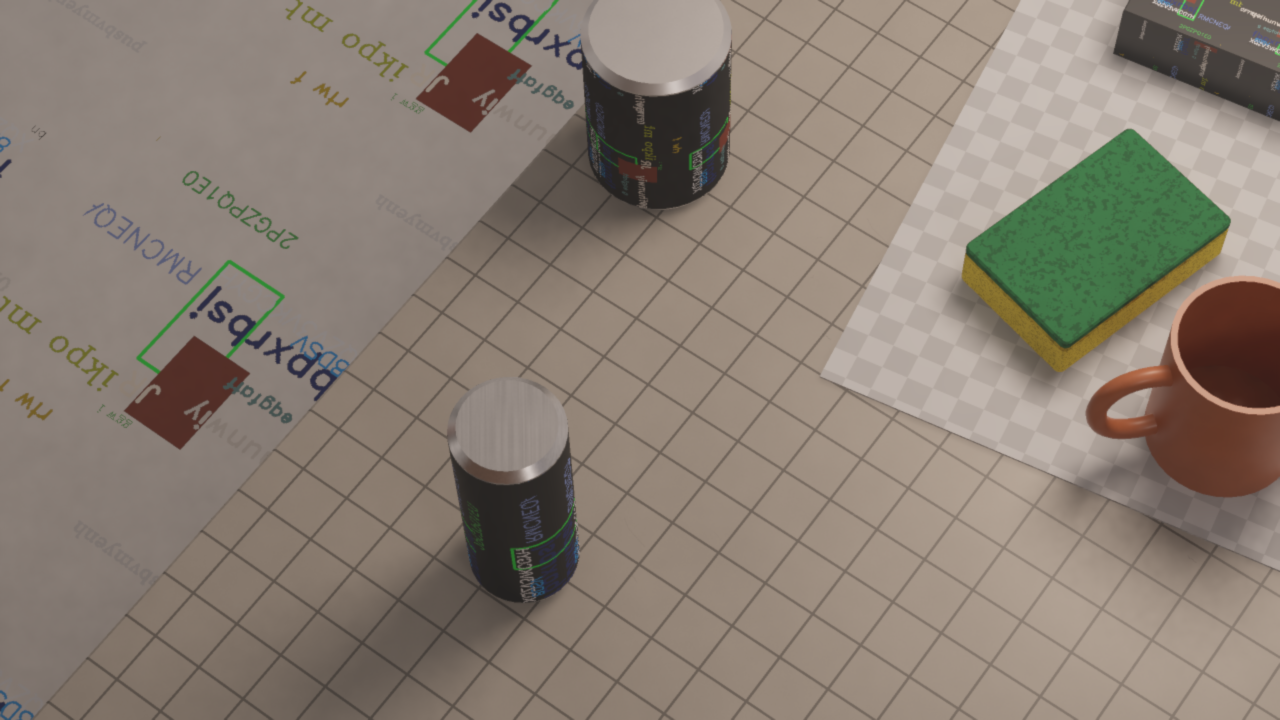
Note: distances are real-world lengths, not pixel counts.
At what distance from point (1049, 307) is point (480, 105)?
114.7cm

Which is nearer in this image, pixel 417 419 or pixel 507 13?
pixel 417 419

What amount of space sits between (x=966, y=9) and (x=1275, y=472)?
31.7cm

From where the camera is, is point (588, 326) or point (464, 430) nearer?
point (464, 430)

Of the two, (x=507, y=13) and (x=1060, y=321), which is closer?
(x=1060, y=321)

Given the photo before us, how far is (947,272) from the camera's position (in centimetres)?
132.5

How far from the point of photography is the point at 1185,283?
4.326ft

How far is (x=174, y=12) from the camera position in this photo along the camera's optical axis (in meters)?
2.411

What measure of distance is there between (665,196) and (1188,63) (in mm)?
285

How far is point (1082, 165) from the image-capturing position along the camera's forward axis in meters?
1.318

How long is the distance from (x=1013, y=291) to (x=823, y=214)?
0.116m

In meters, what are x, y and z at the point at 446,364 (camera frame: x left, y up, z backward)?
(0.097, -0.002, -1.306)

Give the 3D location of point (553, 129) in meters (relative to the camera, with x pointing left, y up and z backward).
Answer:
(0.078, 0.207, -2.338)

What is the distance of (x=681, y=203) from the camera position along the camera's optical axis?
1.341 m

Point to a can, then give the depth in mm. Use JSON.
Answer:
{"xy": [515, 488], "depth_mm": 1131}

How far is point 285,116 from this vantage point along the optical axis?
2.351 m

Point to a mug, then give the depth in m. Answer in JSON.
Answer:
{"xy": [1227, 366], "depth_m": 1.290}

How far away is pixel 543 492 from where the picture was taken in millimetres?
1144

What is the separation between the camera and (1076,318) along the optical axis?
1274 millimetres
